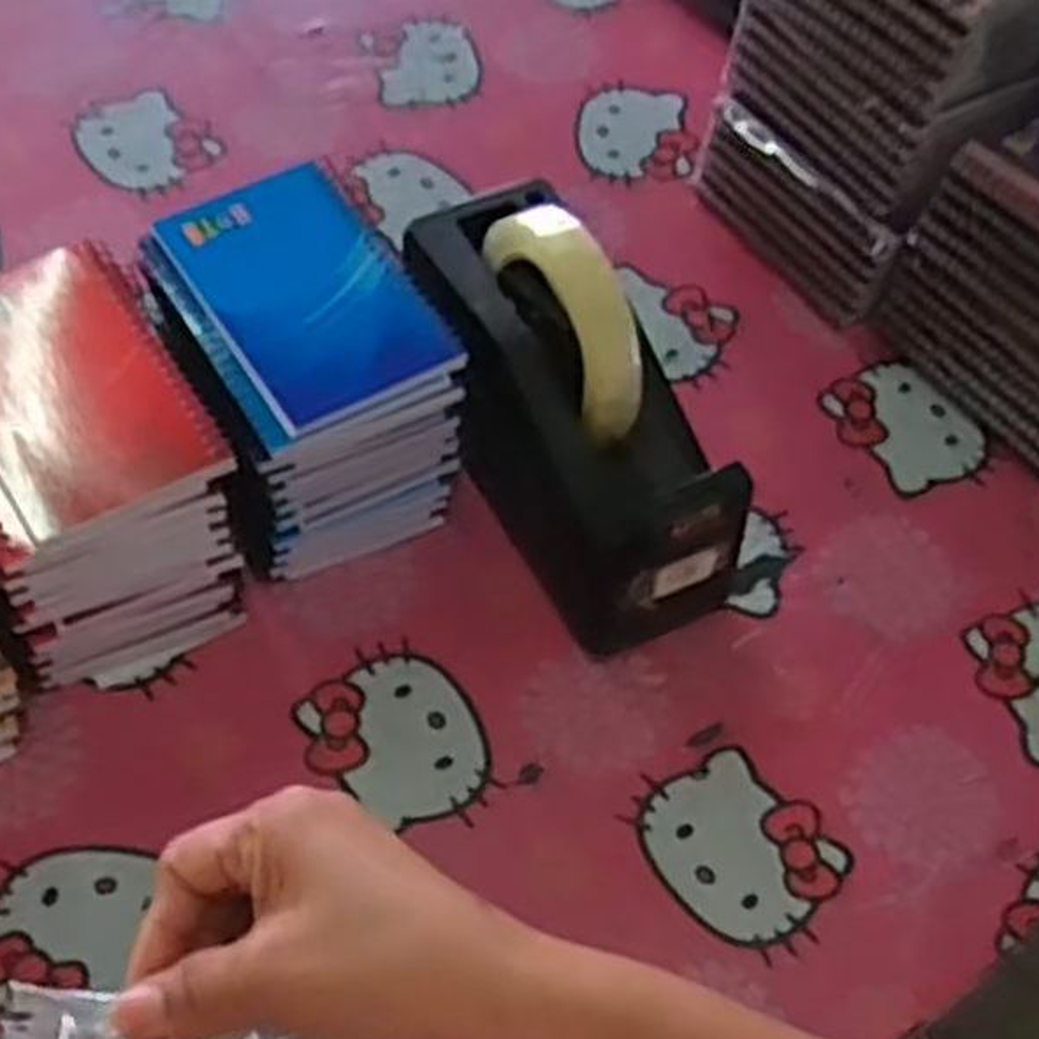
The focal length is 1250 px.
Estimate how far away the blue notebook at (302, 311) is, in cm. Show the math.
Edges: (226, 193), (366, 408)
Real size ≈ 10.8 cm
Apparent size = √((366 - 226)² + (408 - 193)²) = 257 px
Distance = focal length × real size / apparent size = 1250 × 10.8 / 257 = 52.5 cm
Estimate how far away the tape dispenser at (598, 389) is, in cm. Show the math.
Edges: (438, 211), (700, 616)
Real size ≈ 21.5 cm
Apparent size = √((700 - 438)² + (616 - 211)²) = 482 px
Distance = focal length × real size / apparent size = 1250 × 21.5 / 482 = 55.8 cm
